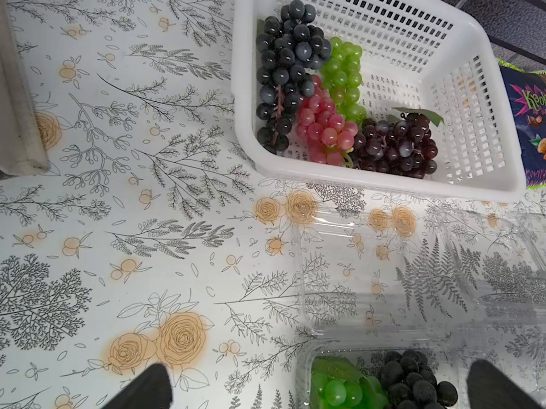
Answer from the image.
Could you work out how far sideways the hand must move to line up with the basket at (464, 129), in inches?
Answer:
8.4 inches to the right.
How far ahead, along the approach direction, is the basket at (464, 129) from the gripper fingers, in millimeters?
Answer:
370 millimeters.
